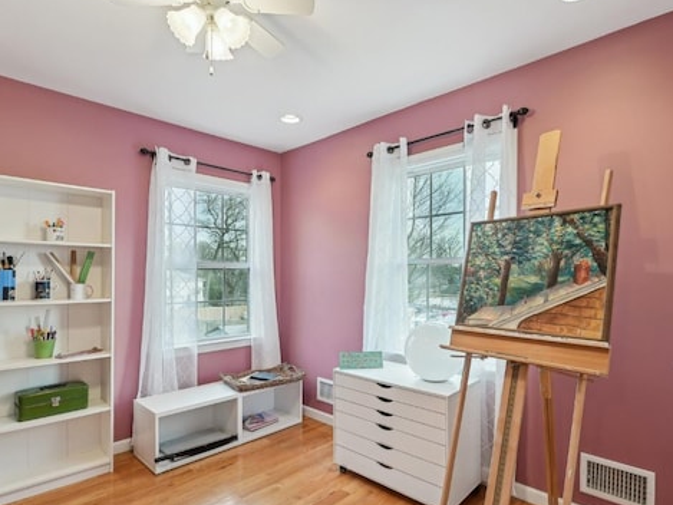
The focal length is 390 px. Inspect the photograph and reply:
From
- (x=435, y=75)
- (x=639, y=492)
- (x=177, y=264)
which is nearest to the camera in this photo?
(x=639, y=492)

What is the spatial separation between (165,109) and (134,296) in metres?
1.39

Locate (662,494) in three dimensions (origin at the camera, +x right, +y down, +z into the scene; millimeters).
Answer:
(1507, 1117, 1702)

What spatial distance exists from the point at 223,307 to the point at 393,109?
2.18 meters

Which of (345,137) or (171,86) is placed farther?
(345,137)

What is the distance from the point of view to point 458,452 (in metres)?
2.06

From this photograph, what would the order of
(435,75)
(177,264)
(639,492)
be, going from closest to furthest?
(639,492) → (435,75) → (177,264)

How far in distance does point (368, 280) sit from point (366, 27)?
1628 millimetres

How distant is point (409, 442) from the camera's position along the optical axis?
2170 millimetres

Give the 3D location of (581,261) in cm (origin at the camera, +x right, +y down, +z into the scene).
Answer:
(98, 4, 151)

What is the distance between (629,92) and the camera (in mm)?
1893

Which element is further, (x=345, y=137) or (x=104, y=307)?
(x=345, y=137)

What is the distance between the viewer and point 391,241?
112 inches

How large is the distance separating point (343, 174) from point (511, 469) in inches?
97.0

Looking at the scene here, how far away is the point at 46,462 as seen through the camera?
2.55 metres

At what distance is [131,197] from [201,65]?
1.18 meters

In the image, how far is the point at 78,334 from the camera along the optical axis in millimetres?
2716

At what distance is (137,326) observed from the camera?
2989mm

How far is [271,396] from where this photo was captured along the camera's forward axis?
354cm

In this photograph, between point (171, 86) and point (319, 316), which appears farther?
point (319, 316)

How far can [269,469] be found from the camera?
2.60m

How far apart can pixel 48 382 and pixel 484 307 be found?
272 centimetres

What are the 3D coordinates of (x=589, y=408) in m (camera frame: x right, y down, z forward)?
(1.31, 0.80, 1.94)
